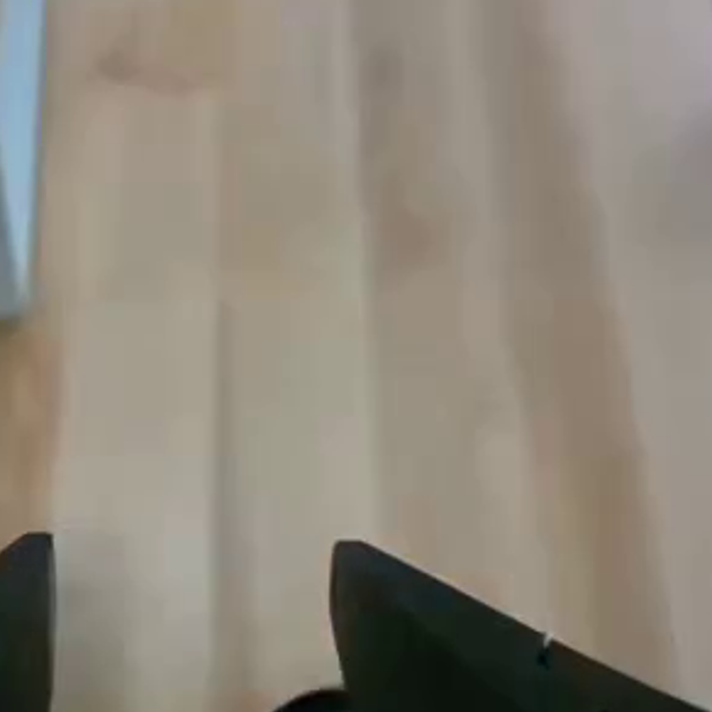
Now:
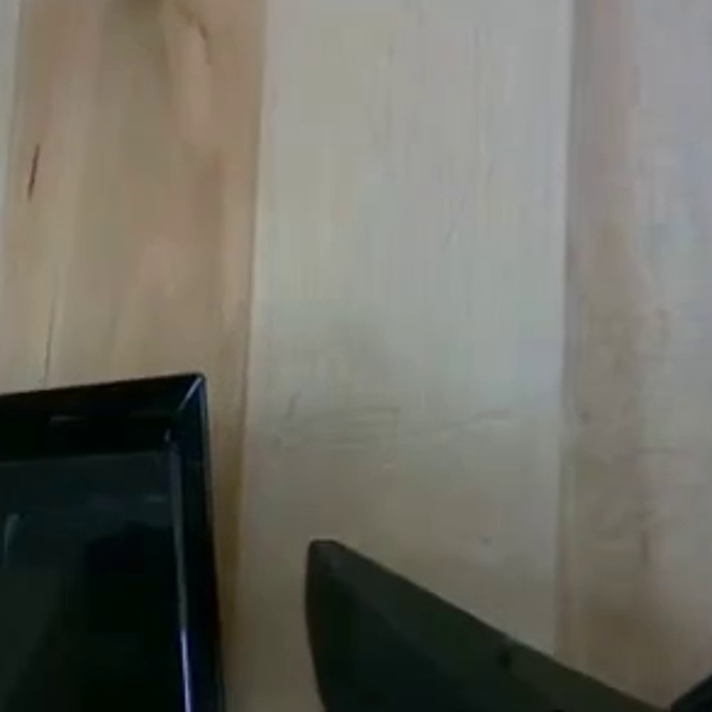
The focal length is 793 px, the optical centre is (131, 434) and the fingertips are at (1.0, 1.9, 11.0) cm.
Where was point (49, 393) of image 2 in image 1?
out of view
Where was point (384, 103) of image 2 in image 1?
[125, 421]
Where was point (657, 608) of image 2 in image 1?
[254, 681]
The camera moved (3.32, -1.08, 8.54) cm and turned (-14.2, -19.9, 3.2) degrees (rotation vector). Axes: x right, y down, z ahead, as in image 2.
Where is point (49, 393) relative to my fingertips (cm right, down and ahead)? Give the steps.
Same point in image 1: out of view, so can't triangulate
Estimated depth ≈ 12.0 cm
Right of the camera = (x - centre x) · depth / focal length = (49 - 131) · 12.0 / 793 = -1.2 cm
Down from the camera = (y - centre y) · depth / focal length = (393 - 434) · 12.0 / 793 = -0.6 cm
From the fingertips = (right, down, depth) - fingertips = (-1.2, -0.6, 12.0) - (1.0, 1.9, 11.0) = (-2.2, -2.5, 1.0) cm
Between the fingers? no
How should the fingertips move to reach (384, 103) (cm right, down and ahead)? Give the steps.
Same point in image 1: (125, 421)
Lens distortion: small
Without the rotation = (125, 421) rotated by (14.2, 19.9, -3.2) degrees = (411, 202)
Parallax in y = 202 - 103 = 99 px
Pixels from centre = 202 - 434 = -232 px
Depth = (focal length · move down - pixels from centre · move ahead) / parallax = (793 · (-1.08) - (-232) · 8.54) / 99 = (-856.44 - (-1981.28)) / 99 = 1124.84 / 99 = 11.4 cm
Right of the camera = (x - centre x) · depth / focal length = (384 - 131) · 11.4 / 793 = 3.6 cm
Down from the camera = (y - centre y) · depth / focal length = (103 - 434) · 11.4 / 793 = -4.8 cm
From the fingertips = (right, down, depth) - fingertips = (3.6, -4.8, 11.4) - (1.0, 1.9, 11.0) = (2.6, -6.7, 0.4) cm
Between the fingers? no
